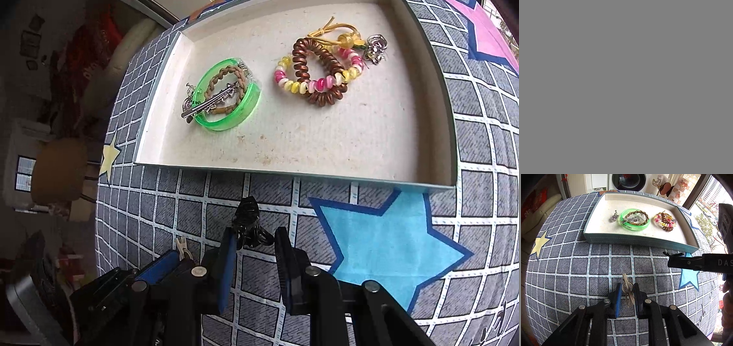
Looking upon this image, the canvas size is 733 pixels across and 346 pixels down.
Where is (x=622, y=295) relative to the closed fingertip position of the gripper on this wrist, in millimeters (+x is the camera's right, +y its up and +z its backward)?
(-9, -21, -6)

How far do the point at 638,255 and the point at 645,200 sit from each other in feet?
0.763

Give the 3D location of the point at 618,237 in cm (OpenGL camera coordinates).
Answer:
(-1.6, 5.0, -14.2)

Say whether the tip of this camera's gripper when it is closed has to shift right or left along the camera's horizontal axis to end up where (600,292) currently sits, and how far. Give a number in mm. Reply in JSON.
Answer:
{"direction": "left", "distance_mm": 48}

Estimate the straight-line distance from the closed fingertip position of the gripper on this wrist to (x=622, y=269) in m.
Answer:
0.036

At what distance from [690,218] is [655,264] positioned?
382 mm

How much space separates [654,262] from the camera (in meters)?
0.165

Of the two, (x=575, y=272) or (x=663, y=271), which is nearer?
(x=575, y=272)

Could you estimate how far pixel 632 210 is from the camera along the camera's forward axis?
0.190m

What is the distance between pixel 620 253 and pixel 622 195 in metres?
0.228

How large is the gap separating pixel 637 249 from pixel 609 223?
0.326 feet

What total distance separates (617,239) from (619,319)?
0.148 meters

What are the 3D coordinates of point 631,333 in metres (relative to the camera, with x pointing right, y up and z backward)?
(0.007, -0.129, -0.113)

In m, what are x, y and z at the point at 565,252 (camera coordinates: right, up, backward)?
(-0.145, 0.027, -0.147)

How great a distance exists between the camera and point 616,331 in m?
0.111

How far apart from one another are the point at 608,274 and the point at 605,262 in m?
0.025

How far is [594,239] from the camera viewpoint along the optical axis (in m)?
0.147

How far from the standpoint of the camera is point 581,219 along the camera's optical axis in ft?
0.608

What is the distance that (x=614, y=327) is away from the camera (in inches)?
4.48

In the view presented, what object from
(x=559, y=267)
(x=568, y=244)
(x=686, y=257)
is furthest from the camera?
(x=568, y=244)

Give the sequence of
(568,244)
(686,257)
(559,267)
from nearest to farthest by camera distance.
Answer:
(686,257)
(559,267)
(568,244)

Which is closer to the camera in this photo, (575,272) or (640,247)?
(575,272)

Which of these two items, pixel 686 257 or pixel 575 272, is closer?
pixel 686 257

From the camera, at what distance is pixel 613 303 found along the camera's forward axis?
7.6 cm

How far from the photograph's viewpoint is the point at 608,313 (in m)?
0.066

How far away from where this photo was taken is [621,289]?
10.6 centimetres

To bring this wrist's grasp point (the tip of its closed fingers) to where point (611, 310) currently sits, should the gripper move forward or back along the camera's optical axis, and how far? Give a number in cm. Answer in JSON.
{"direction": "back", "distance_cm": 6.2}
